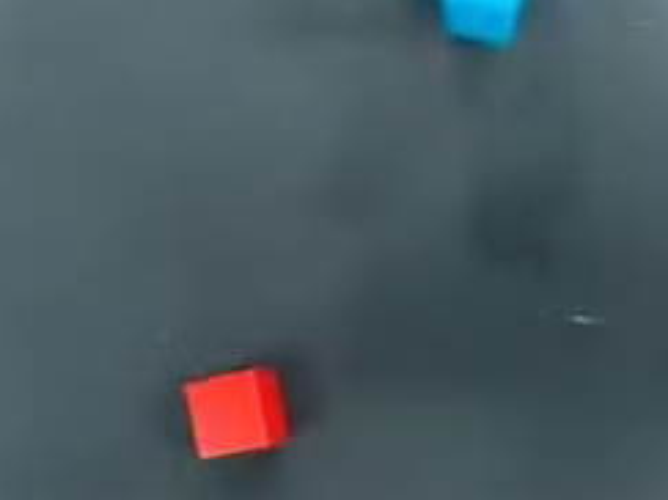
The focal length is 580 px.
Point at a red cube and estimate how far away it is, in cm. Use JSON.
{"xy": [235, 416], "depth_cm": 21.9}
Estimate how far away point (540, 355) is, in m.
0.215
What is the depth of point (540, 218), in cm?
22.2
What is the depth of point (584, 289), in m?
0.213
